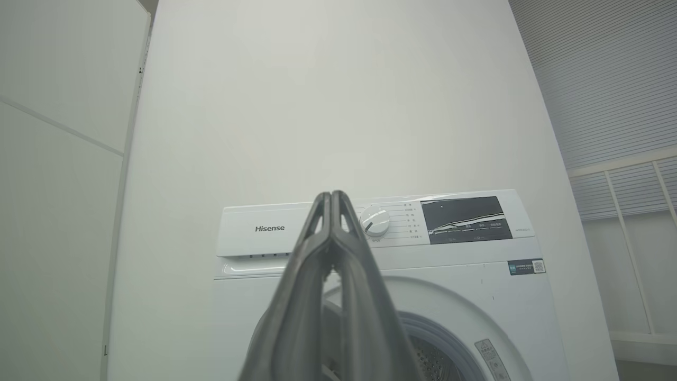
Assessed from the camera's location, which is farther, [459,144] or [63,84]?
[459,144]

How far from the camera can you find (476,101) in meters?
1.141

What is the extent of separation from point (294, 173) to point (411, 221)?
0.772m

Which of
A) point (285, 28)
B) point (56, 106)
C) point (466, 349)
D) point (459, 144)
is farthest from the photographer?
point (285, 28)

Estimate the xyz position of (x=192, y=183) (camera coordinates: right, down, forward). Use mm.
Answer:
(-647, 2, 1153)

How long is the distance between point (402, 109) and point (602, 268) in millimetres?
1455

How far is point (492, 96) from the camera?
1115 mm

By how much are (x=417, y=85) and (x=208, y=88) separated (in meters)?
1.048

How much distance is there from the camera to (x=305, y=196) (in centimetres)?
114.7

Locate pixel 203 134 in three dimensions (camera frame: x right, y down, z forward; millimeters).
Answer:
(-636, -231, 1228)

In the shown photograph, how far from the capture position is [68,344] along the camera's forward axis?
82.1cm

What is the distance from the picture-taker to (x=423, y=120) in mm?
1198

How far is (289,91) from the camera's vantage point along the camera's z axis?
4.213 feet

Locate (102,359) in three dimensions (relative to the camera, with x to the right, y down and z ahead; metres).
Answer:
(-0.905, 0.684, 0.944)

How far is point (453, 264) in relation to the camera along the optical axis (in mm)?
467

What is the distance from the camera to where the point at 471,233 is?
19.32 inches

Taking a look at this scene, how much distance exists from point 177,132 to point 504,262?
1368 mm

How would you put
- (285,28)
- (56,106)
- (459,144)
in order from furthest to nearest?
(285,28), (459,144), (56,106)

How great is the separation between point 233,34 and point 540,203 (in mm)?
1696

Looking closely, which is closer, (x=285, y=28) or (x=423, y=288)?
(x=423, y=288)

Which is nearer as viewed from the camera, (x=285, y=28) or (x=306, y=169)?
(x=306, y=169)

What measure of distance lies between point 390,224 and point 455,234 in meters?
0.124

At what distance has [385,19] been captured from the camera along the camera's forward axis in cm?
141.2
